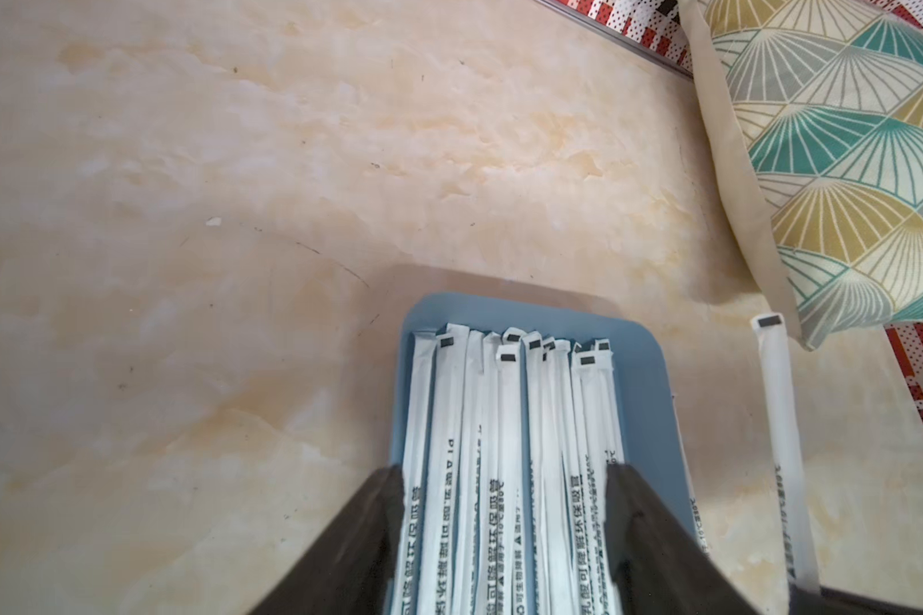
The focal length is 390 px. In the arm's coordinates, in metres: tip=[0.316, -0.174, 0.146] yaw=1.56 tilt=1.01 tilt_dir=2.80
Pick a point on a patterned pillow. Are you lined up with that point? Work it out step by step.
Patterned pillow: at (875, 163)
Where the gripper would land if lowered straight down: (383, 478)
Gap right in the image ≈ 0.334 m
Gap up in the image ≈ 0.212 m
Image right, in the arm's axes = (cos(yaw), sin(yaw)) = (cos(1.56), sin(1.56)) = (0.011, 1.000)
Image up, in the arm's axes = (-sin(yaw), cos(yaw)) = (-1.000, 0.011)
Move = gap right * image right + gap up * image up = 0.334 * (0.011, 1.000) + 0.212 * (-1.000, 0.011) = (-0.208, 0.336) m
Target = tip + move = (0.316, -0.174) + (-0.208, 0.336) = (0.108, 0.162) m
Length of the move = sqrt((-0.208)^2 + 0.336^2) = 0.395 m
Lined up (within 0.02 m)? 0.395 >= 0.02, so no
